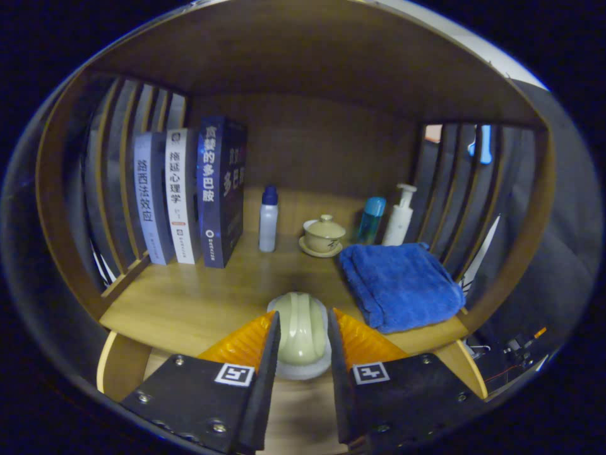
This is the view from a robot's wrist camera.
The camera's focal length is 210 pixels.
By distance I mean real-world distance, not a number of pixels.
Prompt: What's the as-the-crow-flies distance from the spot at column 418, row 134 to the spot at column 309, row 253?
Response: 422 mm.

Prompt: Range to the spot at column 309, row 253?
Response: 401 mm.

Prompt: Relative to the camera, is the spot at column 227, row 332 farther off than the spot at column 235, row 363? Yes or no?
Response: Yes.

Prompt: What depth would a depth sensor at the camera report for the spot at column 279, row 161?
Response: 427 mm.

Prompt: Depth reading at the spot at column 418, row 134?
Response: 402 mm.

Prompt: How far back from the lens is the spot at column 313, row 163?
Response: 435 mm.

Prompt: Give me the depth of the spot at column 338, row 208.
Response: 485 mm.

